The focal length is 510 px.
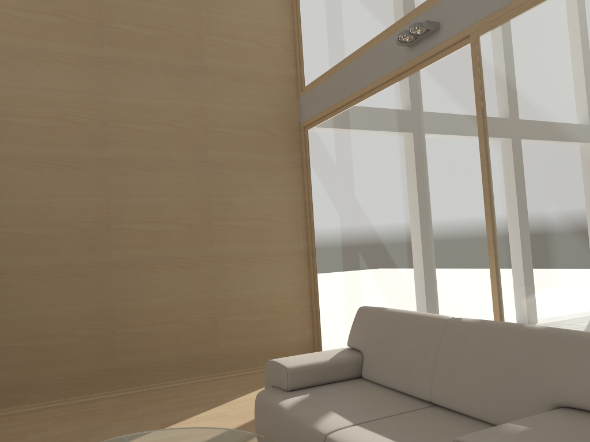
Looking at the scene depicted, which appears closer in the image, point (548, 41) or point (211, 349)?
point (548, 41)

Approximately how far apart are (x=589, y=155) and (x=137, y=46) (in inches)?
166

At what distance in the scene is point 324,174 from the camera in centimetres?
546

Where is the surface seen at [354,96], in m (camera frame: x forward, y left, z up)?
(4.84, -0.56, 1.18)

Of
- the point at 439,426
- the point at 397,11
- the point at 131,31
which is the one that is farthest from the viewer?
the point at 131,31

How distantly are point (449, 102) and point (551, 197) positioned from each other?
112 cm

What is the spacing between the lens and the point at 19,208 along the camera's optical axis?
15.0ft

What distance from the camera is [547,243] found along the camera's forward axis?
3.01 metres

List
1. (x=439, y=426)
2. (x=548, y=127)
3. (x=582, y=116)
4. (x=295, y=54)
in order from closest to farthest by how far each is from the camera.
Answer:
(x=439, y=426)
(x=582, y=116)
(x=548, y=127)
(x=295, y=54)

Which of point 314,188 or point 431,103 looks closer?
point 431,103

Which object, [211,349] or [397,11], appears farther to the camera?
[211,349]

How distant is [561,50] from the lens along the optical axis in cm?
289

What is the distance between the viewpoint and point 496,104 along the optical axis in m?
3.32

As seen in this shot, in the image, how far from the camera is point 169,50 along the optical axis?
528 cm

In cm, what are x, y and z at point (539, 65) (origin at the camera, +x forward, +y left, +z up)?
(302, -145, 92)

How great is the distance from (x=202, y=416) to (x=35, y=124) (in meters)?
3.01

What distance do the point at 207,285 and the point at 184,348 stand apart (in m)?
0.66

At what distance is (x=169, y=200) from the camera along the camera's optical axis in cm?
515

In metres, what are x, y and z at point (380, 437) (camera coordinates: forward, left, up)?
(2.17, -0.36, -0.92)

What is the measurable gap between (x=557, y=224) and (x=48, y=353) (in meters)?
4.22

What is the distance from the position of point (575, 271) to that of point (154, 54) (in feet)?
14.1

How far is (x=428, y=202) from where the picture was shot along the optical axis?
3968mm

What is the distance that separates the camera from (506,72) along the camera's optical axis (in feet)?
10.6
